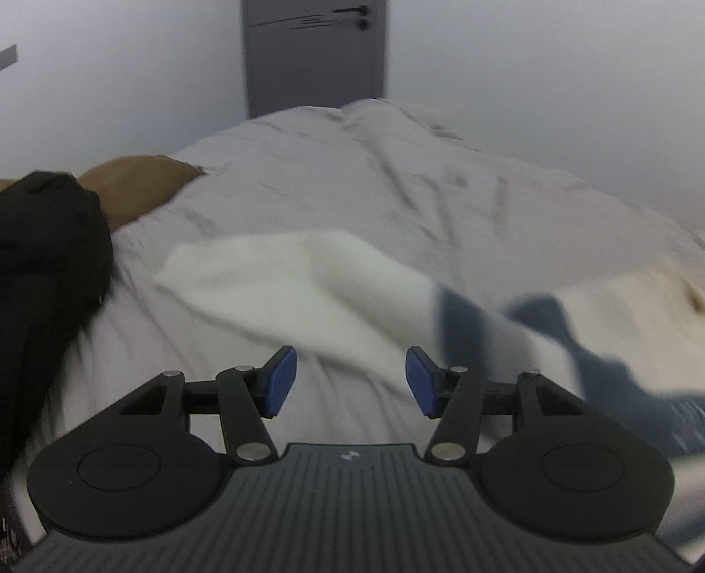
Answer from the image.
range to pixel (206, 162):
22.2 in
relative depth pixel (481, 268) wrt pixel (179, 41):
-31.9 in
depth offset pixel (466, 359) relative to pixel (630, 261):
-6.7 in
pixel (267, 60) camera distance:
62.6 in
